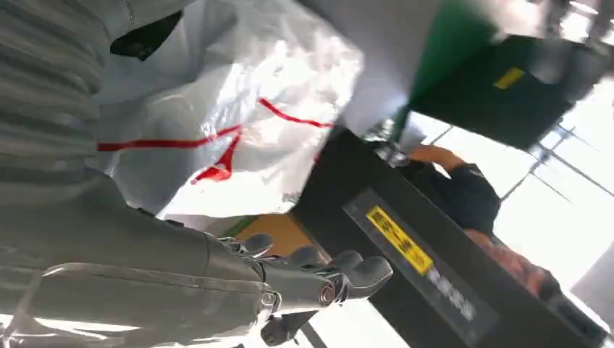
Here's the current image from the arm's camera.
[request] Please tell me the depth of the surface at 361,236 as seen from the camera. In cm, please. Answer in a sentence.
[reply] The surface at 361,236 sits 39.8 centimeters from the camera.
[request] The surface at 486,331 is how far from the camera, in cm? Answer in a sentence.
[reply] The estimated depth of the surface at 486,331 from the camera is 34.0 centimeters.
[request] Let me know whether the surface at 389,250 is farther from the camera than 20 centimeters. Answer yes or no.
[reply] Yes
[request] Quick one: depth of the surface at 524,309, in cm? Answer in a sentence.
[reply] Relative to the camera, the surface at 524,309 sits at a depth of 35.0 centimeters.
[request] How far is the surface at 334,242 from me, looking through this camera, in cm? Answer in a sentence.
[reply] Along the camera's viewing axis, the surface at 334,242 is 39.7 centimeters out.
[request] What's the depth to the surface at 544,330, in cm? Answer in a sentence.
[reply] From the lens, the surface at 544,330 is about 34.0 centimeters away.
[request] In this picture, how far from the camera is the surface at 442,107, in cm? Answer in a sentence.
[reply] The estimated depth of the surface at 442,107 from the camera is 64.3 centimeters.
